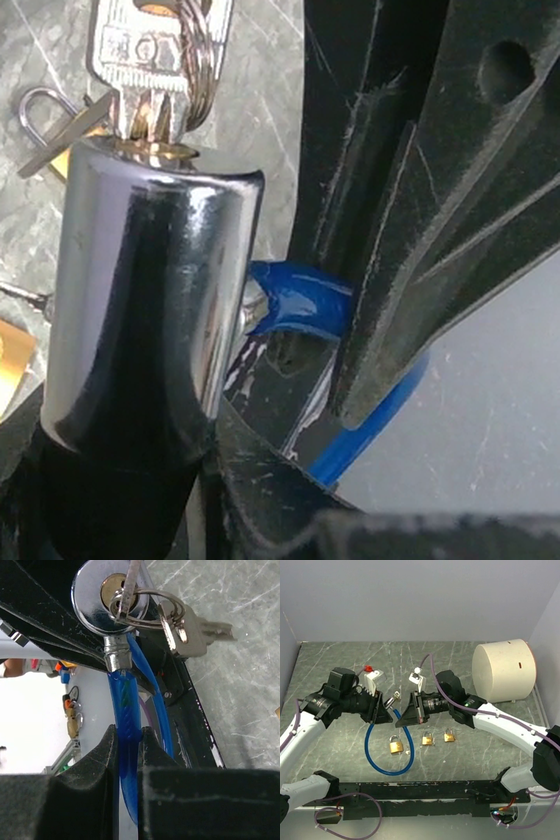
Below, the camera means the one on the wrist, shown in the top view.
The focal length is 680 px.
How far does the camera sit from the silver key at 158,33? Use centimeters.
Approximately 8.7 centimeters.

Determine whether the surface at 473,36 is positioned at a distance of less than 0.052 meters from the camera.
No.

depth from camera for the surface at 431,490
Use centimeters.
Approximately 52.9 centimeters.

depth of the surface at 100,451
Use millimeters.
Approximately 97 millimeters.

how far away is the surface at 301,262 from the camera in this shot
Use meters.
Approximately 0.144 meters.

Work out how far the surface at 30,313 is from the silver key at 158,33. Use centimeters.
Approximately 28.2 centimeters.

